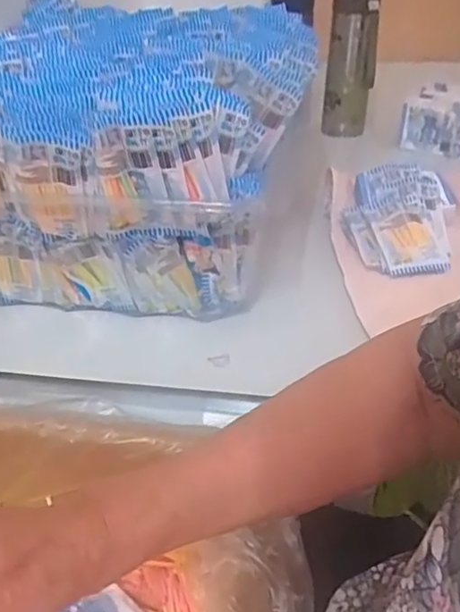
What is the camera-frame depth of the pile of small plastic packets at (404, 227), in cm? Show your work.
Edge pixels: (397, 163), (397, 277)
True size across the view ~ 12.8 cm
Size in the image = 277 - 163 = 114 px
Focal length ~ 600 px
Distance = focal length * true size / size in the image = 600 * 12.8 / 114 = 67.4 cm
